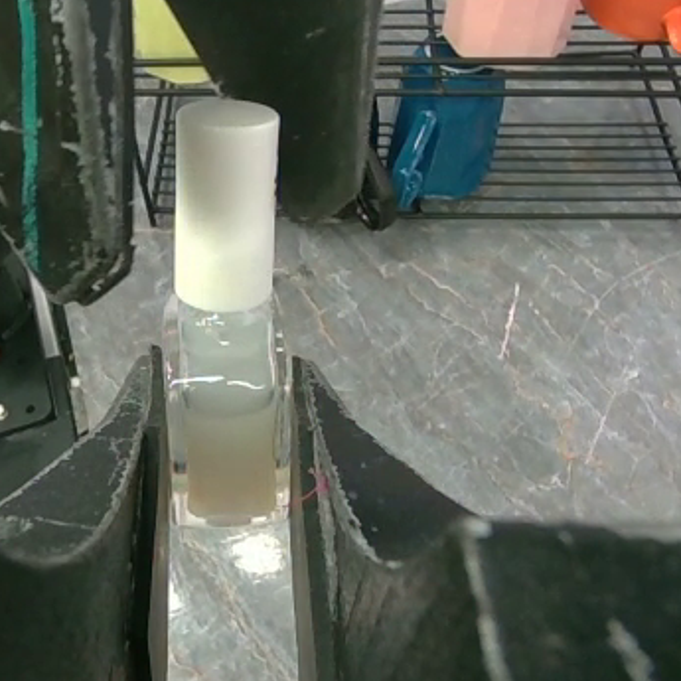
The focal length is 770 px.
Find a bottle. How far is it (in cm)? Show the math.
Location: (222, 334)
Opposite edges: (215, 99), (233, 523)
Span in pixels = √((233 - 215)² + (523 - 99)²) = 424 px
Actual span ≈ 6.9 cm
Depth = focal length · actual span / span in pixels = 770 · 6.9 / 424 = 12.5 cm
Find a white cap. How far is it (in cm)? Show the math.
Location: (226, 137)
Opposite edges: (223, 311), (227, 100)
Span in pixels = √((227 - 223)² + (311 - 100)²) = 211 px
Actual span ≈ 3.2 cm
Depth = focal length · actual span / span in pixels = 770 · 3.2 / 211 = 11.7 cm
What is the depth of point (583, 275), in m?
0.581
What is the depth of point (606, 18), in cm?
52.0
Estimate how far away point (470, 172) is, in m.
0.595
